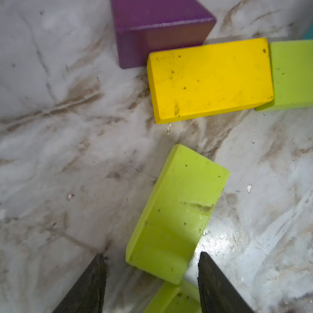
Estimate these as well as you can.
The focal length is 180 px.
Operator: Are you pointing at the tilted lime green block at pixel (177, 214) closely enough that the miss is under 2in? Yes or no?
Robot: yes
